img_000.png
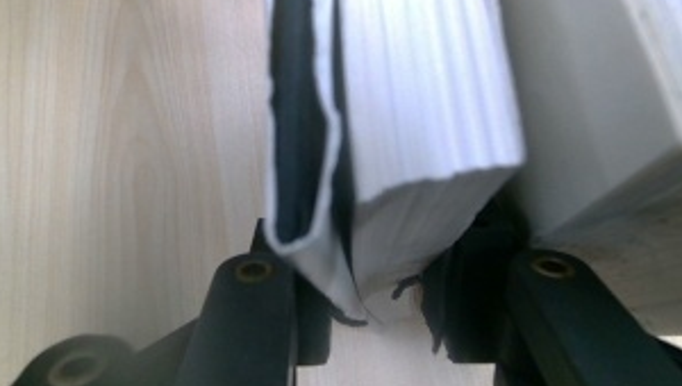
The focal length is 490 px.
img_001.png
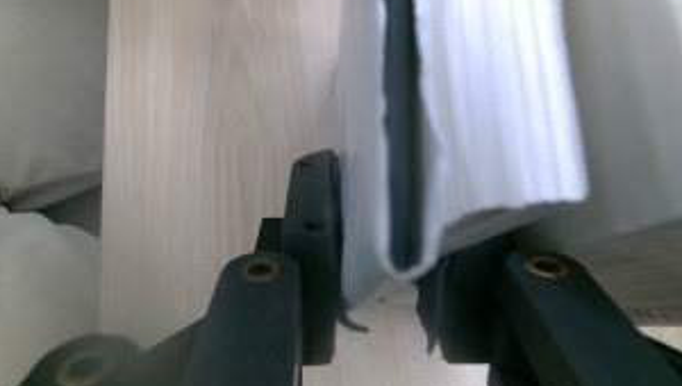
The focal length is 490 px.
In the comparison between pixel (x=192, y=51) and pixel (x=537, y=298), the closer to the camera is pixel (x=537, y=298).
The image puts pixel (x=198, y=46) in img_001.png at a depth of 26.7 cm.
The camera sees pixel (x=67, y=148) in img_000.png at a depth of 22.2 cm.
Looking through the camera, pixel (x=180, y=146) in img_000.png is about 23.4 cm away.
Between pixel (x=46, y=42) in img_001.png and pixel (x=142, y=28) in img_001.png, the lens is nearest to pixel (x=142, y=28) in img_001.png.
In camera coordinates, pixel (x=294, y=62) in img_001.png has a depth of 26.7 cm.
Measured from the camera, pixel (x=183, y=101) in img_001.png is 25.8 cm away.
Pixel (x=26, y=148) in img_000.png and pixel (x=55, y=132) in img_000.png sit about 1.4 cm from each other.
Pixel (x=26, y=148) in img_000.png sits 21.8 cm from the camera.
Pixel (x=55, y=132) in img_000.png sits 22.3 cm from the camera.
